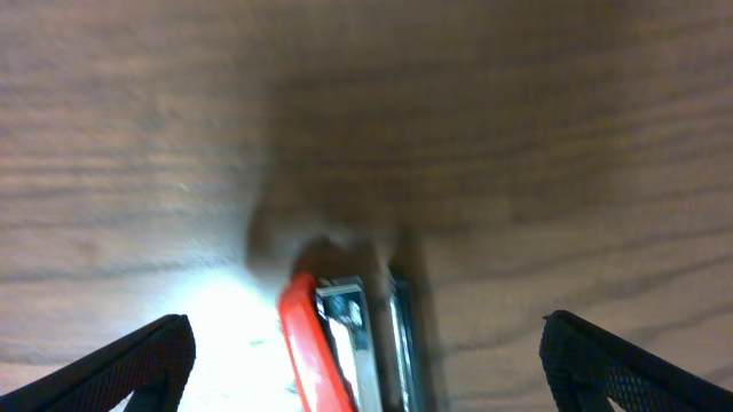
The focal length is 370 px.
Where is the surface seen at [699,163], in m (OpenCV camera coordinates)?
(0.115, -0.014, 0.126)

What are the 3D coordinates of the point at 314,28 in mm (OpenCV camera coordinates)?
(-15, -56, 117)

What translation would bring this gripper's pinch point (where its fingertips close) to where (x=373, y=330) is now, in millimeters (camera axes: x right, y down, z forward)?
(4, 9, 36)

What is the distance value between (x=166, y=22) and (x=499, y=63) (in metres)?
0.106

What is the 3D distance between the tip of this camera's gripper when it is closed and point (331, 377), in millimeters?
26

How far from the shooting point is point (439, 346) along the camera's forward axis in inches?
5.20

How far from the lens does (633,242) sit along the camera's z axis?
0.129 metres

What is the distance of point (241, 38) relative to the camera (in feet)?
0.381

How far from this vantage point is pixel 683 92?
123mm

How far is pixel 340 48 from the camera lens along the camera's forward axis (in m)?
0.118

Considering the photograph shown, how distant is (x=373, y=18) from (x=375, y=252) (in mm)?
76

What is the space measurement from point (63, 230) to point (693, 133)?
21.5cm

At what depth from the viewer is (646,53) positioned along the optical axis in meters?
0.121

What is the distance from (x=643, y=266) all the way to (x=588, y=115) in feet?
0.189

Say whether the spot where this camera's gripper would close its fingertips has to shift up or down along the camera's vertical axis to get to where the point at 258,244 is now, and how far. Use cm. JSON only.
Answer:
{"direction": "up", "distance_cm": 2.1}

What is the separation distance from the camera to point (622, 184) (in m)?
0.126

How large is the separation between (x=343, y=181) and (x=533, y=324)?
0.278 feet

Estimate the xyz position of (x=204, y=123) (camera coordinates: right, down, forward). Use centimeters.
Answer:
(-5.1, -2.6, 11.9)

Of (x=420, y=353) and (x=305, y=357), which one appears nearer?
(x=305, y=357)

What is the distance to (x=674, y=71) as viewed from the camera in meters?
0.122

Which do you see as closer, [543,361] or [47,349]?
[543,361]

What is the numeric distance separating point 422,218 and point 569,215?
2.02 inches

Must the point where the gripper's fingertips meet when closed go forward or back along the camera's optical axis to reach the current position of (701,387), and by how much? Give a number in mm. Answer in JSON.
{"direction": "back", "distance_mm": 35}

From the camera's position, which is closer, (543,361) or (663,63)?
(543,361)

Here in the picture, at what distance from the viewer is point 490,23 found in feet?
0.387
